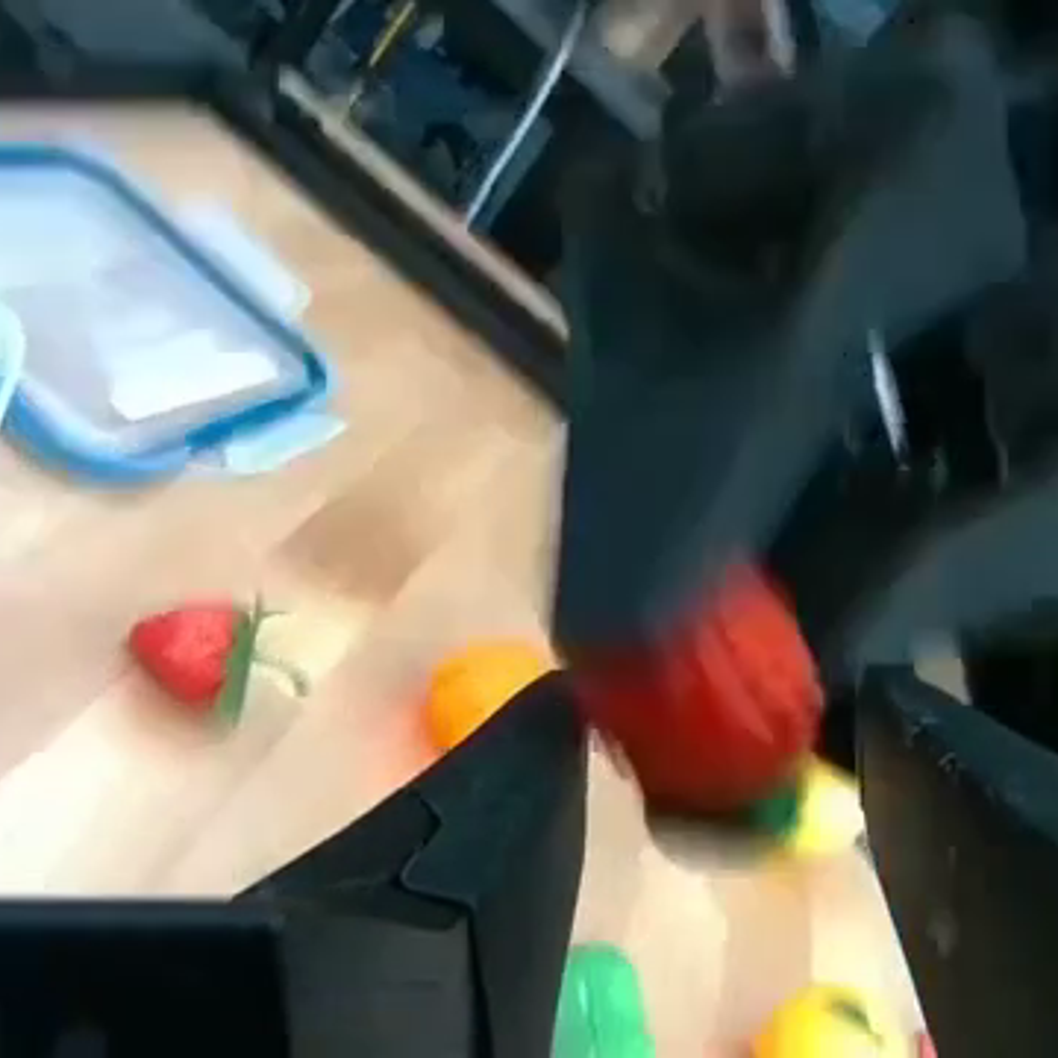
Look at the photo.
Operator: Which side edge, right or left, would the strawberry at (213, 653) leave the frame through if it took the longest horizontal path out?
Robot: right
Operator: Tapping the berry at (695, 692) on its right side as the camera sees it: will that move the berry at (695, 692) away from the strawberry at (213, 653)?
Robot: no
